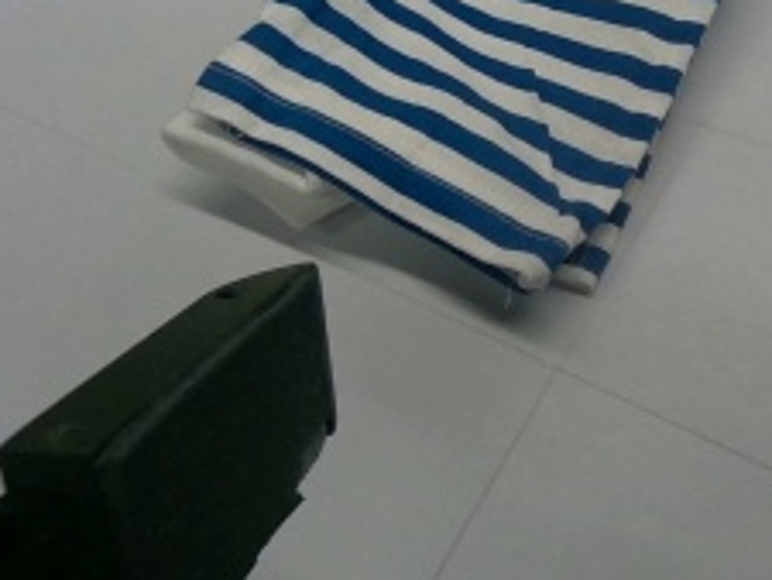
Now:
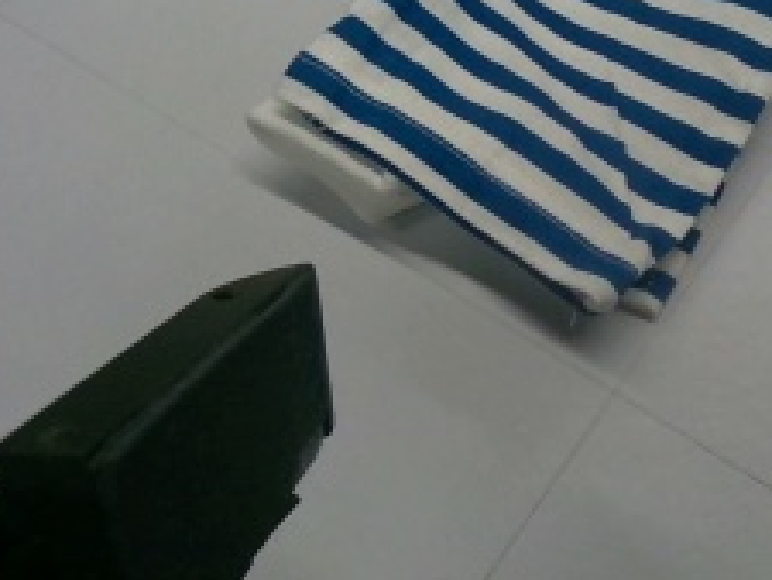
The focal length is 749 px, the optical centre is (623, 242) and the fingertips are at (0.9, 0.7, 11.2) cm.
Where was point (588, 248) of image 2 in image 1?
[517, 228]
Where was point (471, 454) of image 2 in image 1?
[418, 443]
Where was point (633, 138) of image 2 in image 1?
[555, 120]
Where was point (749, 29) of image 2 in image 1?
[661, 5]
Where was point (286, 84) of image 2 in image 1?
[199, 94]
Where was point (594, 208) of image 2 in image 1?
[521, 189]
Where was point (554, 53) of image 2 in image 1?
[470, 45]
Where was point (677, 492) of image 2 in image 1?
[626, 457]
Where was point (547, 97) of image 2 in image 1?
[466, 87]
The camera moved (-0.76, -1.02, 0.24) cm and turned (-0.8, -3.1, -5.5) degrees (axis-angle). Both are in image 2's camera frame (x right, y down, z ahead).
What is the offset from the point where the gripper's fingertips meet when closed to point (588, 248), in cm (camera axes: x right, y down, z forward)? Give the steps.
Same point in image 1: (517, 228)
Lens distortion: small
With the camera's turn undone = (517, 228) rotated by (0.8, 3.1, 5.5) degrees = (560, 210)
Shift in y = 210 − 248 = -38 px
Pixels from centre = 210 − 242 = -32 px
Depth = (focal length × move down − pixels from centre × move ahead) ÷ shift = (749 × (-1.02) − (-32) × 0.24) ÷ (-38) = (-763.98 − (-7.68)) ÷ (-38) = -756.3 ÷ (-38) = 19.9 cm
Right of the camera = (x − centre x) × depth ÷ focal length = (588 − 623) × 19.9 ÷ 749 = -0.9 cm
Down from the camera = (y − centre y) × depth ÷ focal length = (248 − 242) × 19.9 ÷ 749 = 0.2 cm
From the fingertips = (right, down, depth) − fingertips = (-0.9, 0.2, 19.9) − (0.9, 0.7, 11.2) = (-1.8, -0.5, 8.7) cm
Between the fingers? no
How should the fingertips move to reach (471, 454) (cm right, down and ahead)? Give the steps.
Same point in image 1: (418, 443)
Lens distortion: small
With the camera's turn undone = (418, 443) rotated by (0.8, 3.1, 5.5) degrees = (444, 411)
Shift in y = 411 − 454 = -43 px
Pixels from centre = 411 − 242 = 169 px
Depth = (focal length × move down − pixels from centre × move ahead) ÷ shift = (749 × (-1.02) − 169 × 0.24) ÷ (-43) = (-763.98 − 40.56) ÷ (-43) = -804.54 ÷ (-43) = 18.7 cm
Right of the camera = (x − centre x) × depth ÷ focal length = (471 − 623) × 18.7 ÷ 749 = -3.8 cm
Down from the camera = (y − centre y) × depth ÷ focal length = (454 − 242) × 18.7 ÷ 749 = 5.3 cm
From the fingertips = (right, down, depth) − fingertips = (-3.8, 5.3, 18.7) − (0.9, 0.7, 11.2) = (-4.7, 4.6, 7.5) cm
Between the fingers? no
